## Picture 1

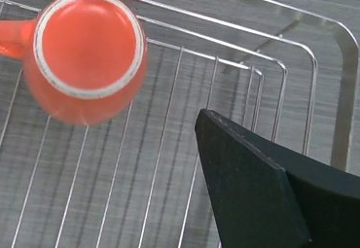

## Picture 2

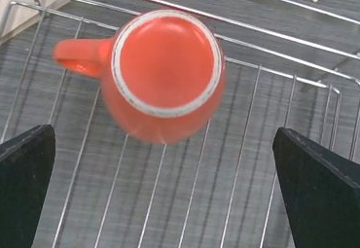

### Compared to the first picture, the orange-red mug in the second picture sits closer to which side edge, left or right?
Right.

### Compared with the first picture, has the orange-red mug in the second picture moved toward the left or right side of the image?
Right.

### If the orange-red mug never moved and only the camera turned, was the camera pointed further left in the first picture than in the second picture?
No.

